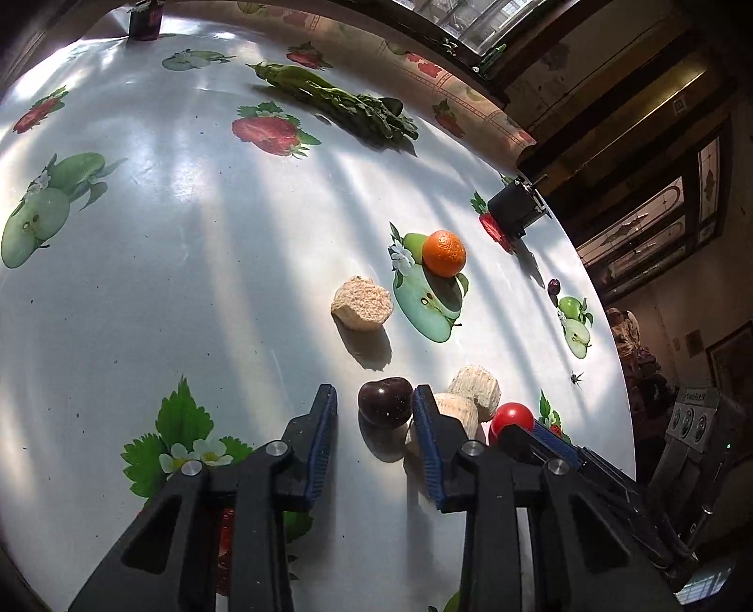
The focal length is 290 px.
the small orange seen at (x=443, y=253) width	3.2 cm
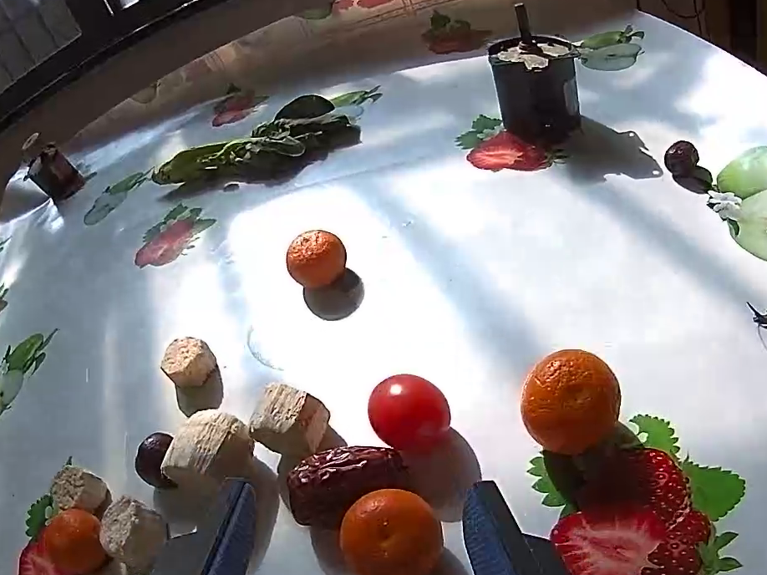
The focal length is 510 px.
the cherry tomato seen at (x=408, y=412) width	3.0 cm
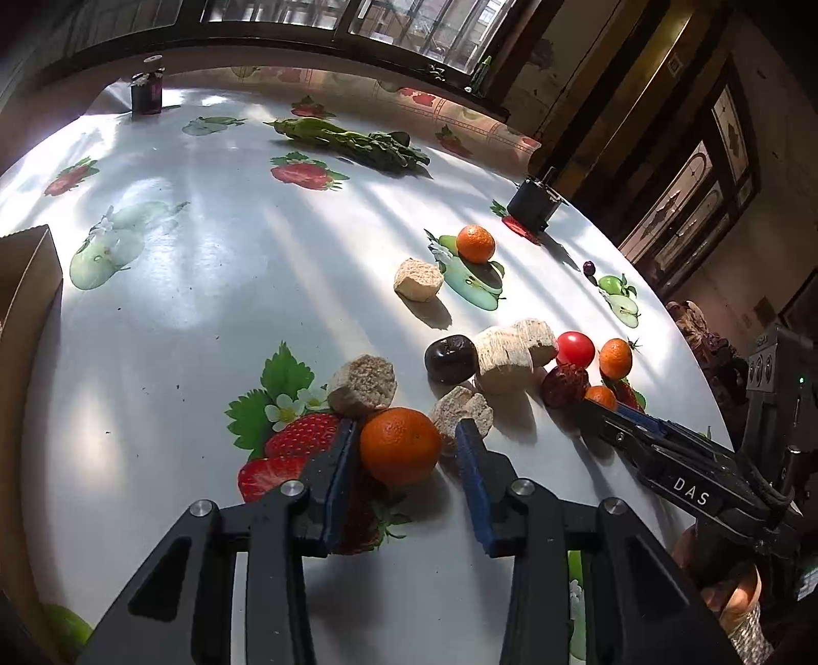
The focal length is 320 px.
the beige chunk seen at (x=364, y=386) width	2.9 cm
